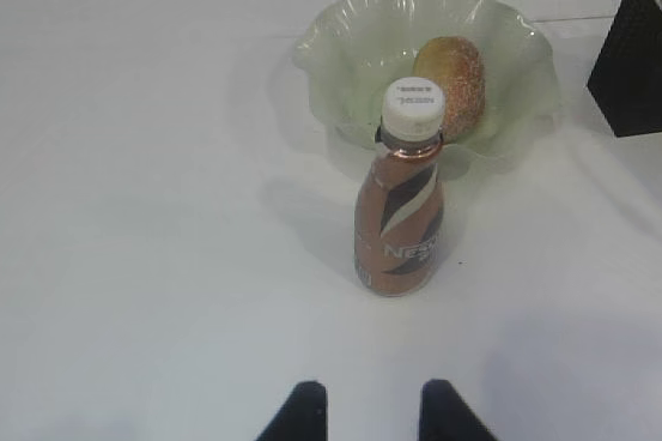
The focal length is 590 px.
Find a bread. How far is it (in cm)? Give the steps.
Position in the image: (451, 72)
Opposite edges: (435, 39), (477, 129)
Span in pixels = √((477 − 435)² + (129 − 39)²) = 99 px
Physical span ≈ 8.3 cm
Distance = focal length × physical span / span in pixels = 590 × 8.3 / 99 = 49.5 cm
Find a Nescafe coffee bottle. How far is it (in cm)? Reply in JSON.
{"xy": [401, 228], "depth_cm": 35.8}
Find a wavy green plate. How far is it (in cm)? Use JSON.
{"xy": [327, 60], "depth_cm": 50.3}
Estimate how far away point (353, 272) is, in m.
0.44
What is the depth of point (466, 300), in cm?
42.8
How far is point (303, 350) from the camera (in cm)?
40.3
